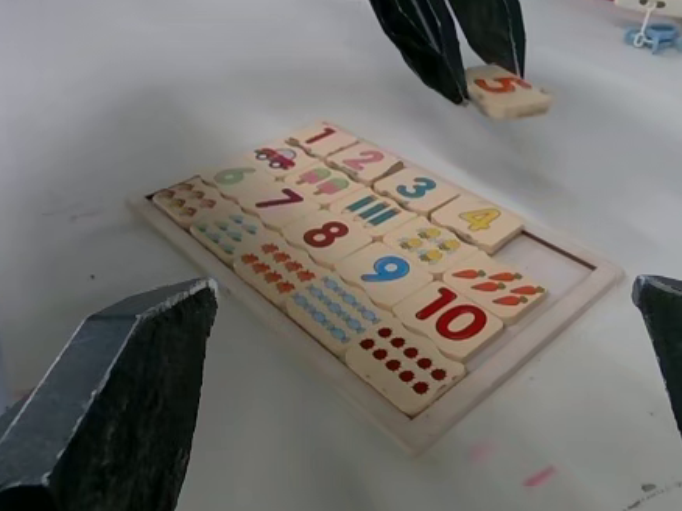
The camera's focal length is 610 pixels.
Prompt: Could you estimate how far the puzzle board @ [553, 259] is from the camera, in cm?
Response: roughly 25.7 centimeters

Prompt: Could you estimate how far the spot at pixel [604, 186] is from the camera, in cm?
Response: roughly 30.2 centimeters

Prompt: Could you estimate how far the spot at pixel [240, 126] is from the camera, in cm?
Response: roughly 37.2 centimeters

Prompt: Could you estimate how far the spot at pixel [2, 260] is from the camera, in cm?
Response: roughly 27.5 centimeters

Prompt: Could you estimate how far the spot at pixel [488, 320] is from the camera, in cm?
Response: roughly 22.4 centimeters

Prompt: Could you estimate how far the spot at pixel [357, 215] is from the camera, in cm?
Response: roughly 28.2 centimeters

